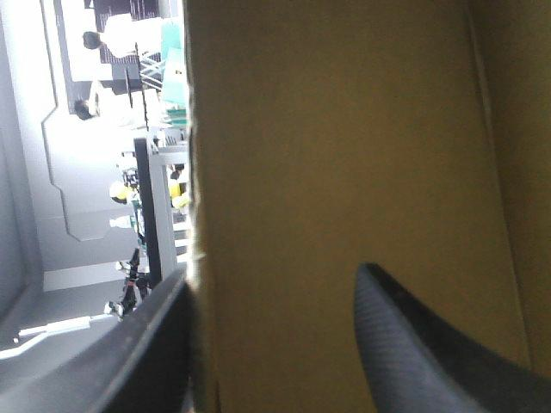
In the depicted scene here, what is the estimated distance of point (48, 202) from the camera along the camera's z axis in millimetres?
5259

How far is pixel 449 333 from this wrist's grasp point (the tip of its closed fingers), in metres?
0.050

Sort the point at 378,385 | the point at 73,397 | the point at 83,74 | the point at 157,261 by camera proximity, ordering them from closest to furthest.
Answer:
1. the point at 73,397
2. the point at 378,385
3. the point at 157,261
4. the point at 83,74

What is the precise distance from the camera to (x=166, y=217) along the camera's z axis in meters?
1.886

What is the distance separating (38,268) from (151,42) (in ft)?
11.331

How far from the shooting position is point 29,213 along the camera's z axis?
522.7cm

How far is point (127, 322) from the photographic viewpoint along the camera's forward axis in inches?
3.42

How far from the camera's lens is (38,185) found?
5185 mm

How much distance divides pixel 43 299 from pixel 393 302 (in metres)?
5.960

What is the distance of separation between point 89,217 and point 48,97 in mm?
1515

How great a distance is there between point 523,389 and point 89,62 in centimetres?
496.4

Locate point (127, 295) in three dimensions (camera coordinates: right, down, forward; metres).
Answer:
(-0.701, 0.538, 2.086)

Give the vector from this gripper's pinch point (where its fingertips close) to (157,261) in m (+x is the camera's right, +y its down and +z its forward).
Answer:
(-0.500, 0.301, 1.748)

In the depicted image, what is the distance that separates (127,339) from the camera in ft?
0.265

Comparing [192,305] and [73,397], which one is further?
[192,305]

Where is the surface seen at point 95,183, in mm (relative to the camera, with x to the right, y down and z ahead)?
(-2192, -20, 5335)

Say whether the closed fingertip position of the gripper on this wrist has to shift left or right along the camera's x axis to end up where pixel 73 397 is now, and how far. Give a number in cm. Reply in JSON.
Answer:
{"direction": "left", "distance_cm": 3.0}

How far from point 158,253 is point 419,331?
1.884 meters

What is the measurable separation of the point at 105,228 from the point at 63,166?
0.923 metres

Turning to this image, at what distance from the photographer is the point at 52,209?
5.289 metres

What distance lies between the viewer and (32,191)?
5.190m

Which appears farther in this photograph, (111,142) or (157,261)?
(111,142)

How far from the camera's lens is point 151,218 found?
1.838 metres

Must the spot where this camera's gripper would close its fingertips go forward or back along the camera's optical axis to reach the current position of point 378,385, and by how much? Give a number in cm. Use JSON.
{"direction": "back", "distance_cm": 2.1}

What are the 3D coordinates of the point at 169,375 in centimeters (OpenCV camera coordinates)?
(-2.2, 4.1, 9.3)

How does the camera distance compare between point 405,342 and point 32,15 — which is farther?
point 32,15

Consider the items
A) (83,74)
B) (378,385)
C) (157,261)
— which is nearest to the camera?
(378,385)
